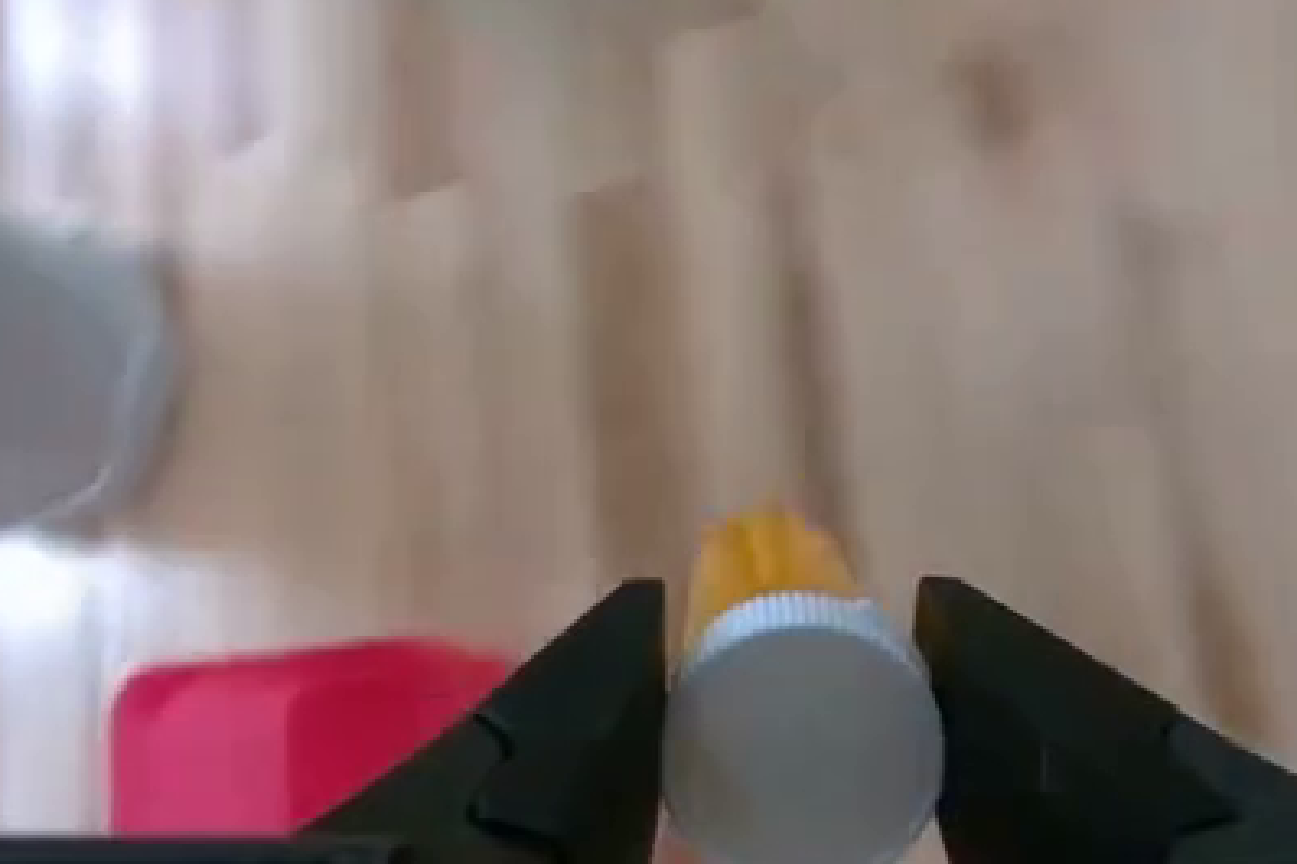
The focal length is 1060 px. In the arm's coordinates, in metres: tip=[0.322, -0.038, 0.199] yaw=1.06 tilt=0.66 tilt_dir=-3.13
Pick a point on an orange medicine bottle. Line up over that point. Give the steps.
Orange medicine bottle: pixel (796, 741)
Going straight down, the gripper lands at: (805, 633)
Offset right in the image ≈ 0.005 m
Offset up in the image ≈ -0.010 m
Image right, in the arm's axes = (cos(yaw), sin(yaw)) = (cos(1.06), sin(1.06)) = (0.489, 0.872)
Image up, in the arm's axes = (-sin(yaw), cos(yaw)) = (-0.872, 0.489)
Move = offset right × image right + offset up × image up = 0.005 × (0.489, 0.872) + (-0.010) × (-0.872, 0.489) = (0.011, -0.001) m
New position = tip + move = (0.322, -0.038) + (0.011, -0.001) = (0.333, -0.039) m
Distance to move = √(0.011² + (-0.001)²) = 0.011 m
Lined up to begin with (within 0.02 m)? 0.011 < 0.02, so yes
